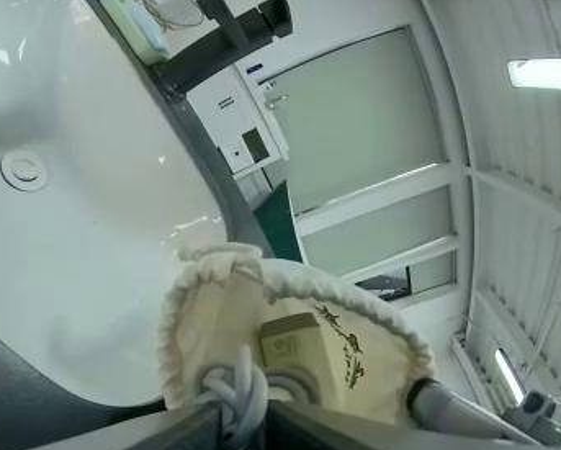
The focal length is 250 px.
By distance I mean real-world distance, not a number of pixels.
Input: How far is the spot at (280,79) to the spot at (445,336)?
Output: 14.5ft.
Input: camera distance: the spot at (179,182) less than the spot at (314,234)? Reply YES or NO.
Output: YES.
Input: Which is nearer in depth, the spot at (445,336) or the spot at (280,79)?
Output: The spot at (280,79).
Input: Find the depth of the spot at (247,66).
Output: 7.6ft.
